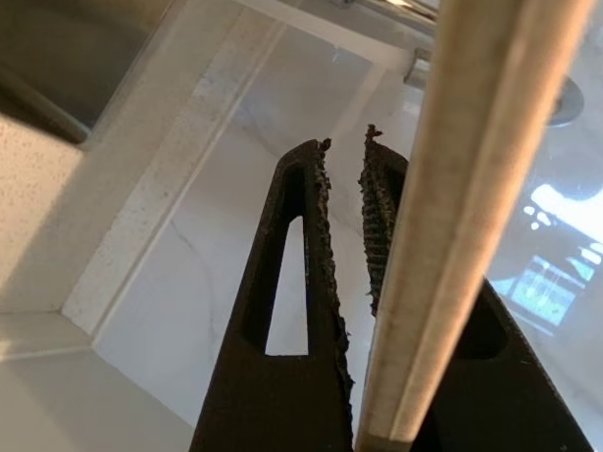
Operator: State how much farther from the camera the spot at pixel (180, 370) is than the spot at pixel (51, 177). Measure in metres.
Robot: 0.107
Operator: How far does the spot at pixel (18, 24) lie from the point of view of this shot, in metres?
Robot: 0.574
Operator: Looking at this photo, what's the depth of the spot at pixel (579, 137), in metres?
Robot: 0.571
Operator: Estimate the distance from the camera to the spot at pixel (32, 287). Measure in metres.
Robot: 0.567
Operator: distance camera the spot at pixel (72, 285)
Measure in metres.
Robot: 0.627
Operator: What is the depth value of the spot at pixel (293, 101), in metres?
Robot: 0.625
